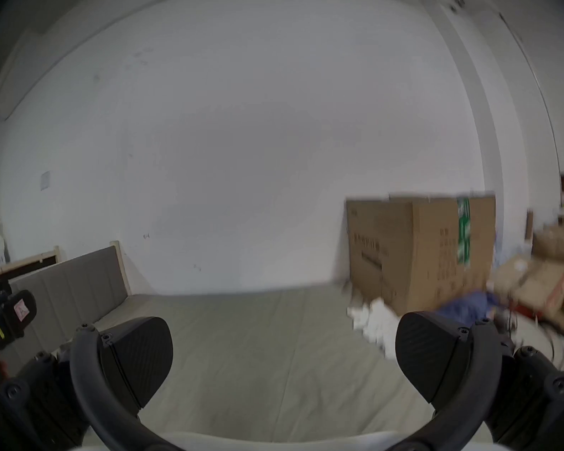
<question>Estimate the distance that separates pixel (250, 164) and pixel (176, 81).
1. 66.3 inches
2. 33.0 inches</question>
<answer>2</answer>
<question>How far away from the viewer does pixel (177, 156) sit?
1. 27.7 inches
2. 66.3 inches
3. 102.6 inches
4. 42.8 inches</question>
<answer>4</answer>
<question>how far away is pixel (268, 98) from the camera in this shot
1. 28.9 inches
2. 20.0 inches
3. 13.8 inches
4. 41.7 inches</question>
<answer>4</answer>
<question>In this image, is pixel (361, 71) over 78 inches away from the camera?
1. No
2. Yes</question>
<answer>1</answer>
